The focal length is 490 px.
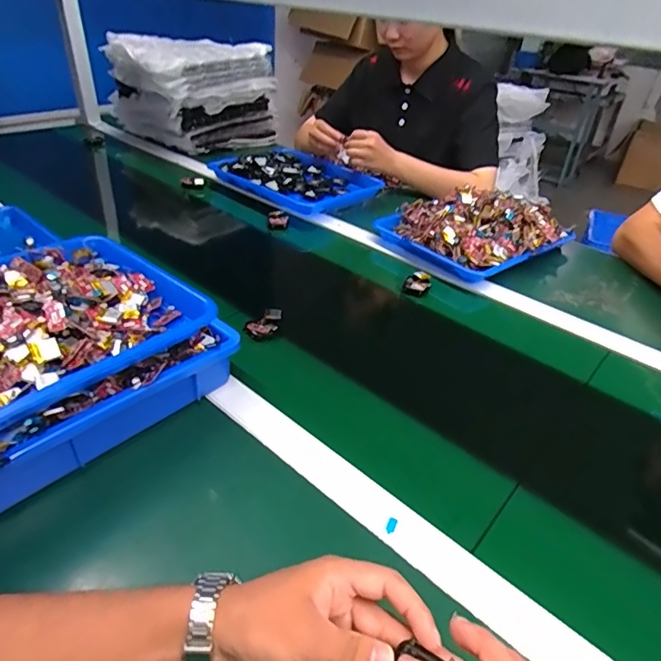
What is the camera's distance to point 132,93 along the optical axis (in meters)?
1.164

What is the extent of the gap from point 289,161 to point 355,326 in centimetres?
52.3

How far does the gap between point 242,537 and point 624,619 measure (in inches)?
12.29

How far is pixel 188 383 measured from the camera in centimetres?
48.2

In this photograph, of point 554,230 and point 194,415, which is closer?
point 194,415

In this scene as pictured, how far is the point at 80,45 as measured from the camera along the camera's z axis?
1.182 meters

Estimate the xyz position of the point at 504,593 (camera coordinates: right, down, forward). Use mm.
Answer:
(134, 203, 379)

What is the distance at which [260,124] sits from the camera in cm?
126.2

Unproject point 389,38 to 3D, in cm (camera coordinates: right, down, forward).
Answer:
(12.2, -60.4, 101.2)

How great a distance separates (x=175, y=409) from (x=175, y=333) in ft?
0.295

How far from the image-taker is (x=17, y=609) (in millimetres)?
292

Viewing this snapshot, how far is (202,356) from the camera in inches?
19.05

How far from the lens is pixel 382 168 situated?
1019 millimetres

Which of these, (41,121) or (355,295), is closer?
(355,295)

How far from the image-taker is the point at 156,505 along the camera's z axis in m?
0.442

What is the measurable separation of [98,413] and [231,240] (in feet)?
4.569

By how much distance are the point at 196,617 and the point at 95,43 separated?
1357 mm

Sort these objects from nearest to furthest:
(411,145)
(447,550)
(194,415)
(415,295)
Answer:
(447,550) → (194,415) → (415,295) → (411,145)

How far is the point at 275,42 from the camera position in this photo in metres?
2.116

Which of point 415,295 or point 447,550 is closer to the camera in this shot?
point 447,550

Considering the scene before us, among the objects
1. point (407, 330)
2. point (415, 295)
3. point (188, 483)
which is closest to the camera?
point (188, 483)

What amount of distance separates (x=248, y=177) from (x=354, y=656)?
2.982ft

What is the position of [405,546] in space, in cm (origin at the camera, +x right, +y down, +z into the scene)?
(6.2, 17.8, 40.3)
